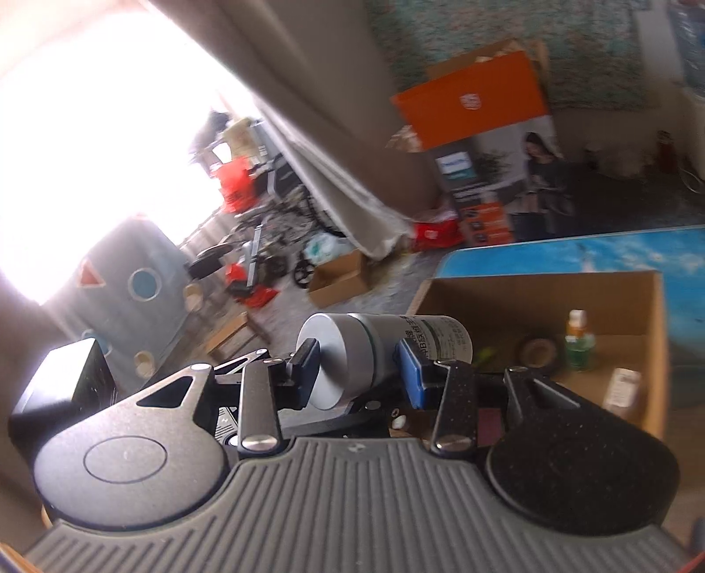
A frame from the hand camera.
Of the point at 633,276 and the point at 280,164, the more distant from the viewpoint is the point at 280,164.
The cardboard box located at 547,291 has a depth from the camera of 34.3 centimetres.
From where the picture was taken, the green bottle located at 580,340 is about 30.3 centimetres away.
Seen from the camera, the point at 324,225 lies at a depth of 185.5 centimetres.
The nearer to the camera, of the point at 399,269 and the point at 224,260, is the point at 399,269.
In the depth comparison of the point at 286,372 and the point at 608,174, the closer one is the point at 286,372.
